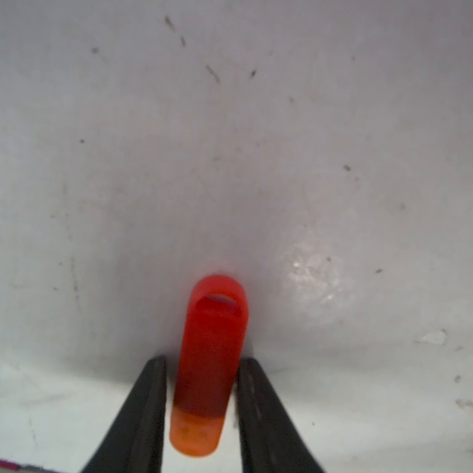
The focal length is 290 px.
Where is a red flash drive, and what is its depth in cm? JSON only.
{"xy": [217, 312], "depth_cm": 7.9}
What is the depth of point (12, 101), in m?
0.067
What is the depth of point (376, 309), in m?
0.087
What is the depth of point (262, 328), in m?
0.090
